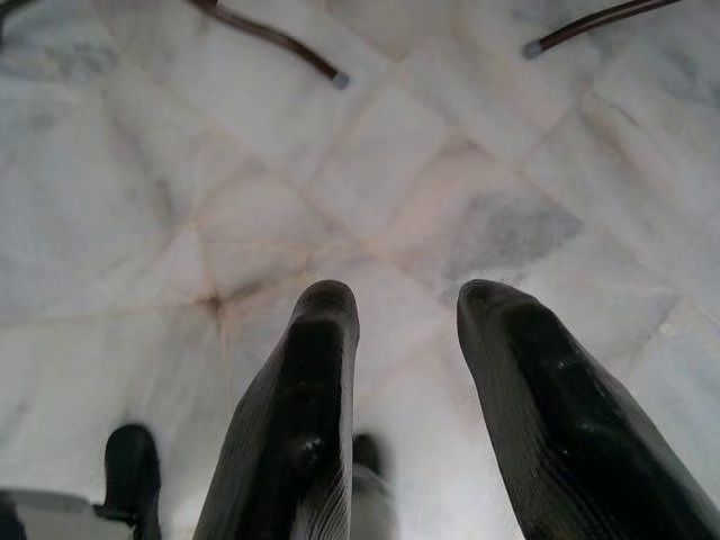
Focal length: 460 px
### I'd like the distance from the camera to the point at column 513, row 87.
around 804 mm

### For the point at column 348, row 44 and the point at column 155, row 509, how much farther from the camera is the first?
around 219 mm

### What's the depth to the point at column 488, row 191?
around 735 mm

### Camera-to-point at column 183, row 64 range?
around 842 mm

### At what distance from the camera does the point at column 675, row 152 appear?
around 775 mm

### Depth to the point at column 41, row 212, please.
around 764 mm

